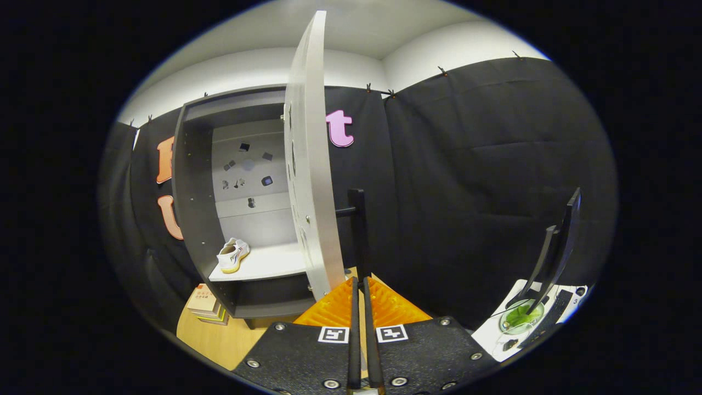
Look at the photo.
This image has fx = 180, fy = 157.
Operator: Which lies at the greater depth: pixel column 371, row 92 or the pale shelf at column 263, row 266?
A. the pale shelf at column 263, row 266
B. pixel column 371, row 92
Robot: B
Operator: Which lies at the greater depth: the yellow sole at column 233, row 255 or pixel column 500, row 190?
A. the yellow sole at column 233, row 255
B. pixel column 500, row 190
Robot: B
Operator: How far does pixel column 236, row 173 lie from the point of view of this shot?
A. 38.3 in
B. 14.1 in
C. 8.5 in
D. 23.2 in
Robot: D
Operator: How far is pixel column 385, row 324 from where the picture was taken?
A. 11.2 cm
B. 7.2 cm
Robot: B
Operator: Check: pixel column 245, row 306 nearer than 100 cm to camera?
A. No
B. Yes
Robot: B
